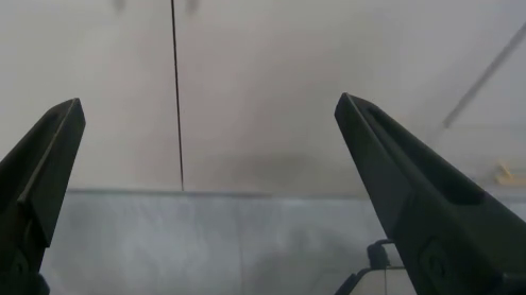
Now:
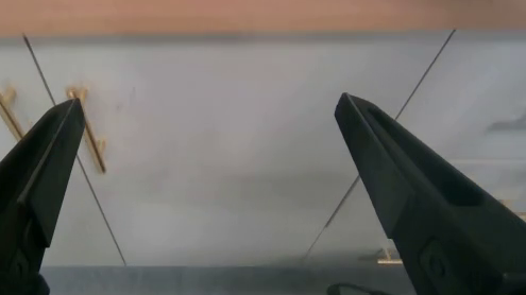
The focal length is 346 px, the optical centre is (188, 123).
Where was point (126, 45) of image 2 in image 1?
out of view
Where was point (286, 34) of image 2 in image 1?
out of view
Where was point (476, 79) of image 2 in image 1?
out of view
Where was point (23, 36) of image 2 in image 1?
out of view
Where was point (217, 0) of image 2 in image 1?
out of view
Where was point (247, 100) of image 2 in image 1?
out of view
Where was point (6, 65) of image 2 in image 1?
out of view
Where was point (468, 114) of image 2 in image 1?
out of view
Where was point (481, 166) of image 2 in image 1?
out of view
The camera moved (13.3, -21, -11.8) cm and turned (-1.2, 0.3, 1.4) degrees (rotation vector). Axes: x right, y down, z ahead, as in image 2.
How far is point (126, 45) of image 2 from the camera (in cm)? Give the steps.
In image 1: out of view, so can't triangulate
Depth ≈ 32.7 cm
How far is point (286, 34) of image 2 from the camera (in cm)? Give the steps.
In image 1: out of view, so can't triangulate
Depth ≈ 31.8 cm
